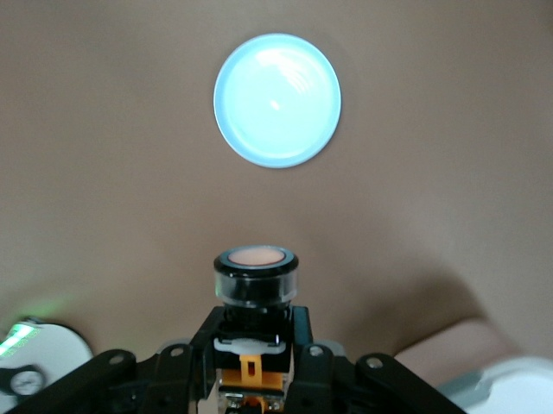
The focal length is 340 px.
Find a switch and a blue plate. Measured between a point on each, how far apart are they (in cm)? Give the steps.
Switch: pixel (255, 284), depth ≈ 12.9 cm
Blue plate: pixel (277, 100), depth ≈ 50.1 cm
Gap in the image plane ≈ 19.4 cm
Depth gap = 50.1 - 12.9 = 37.2 cm
Distance = sqrt(gap in the image plane^2 + depth gap^2) = sqrt(19.4^2 + 37.2^2) = 42.0 cm
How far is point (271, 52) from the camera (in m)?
0.484
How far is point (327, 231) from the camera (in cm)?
54.5
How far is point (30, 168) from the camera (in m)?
0.569
